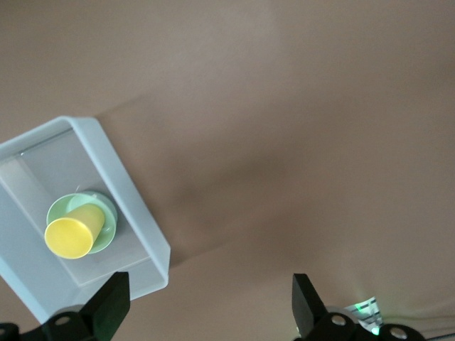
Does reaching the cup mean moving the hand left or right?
left
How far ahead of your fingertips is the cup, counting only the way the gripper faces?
approx. 28.9 cm
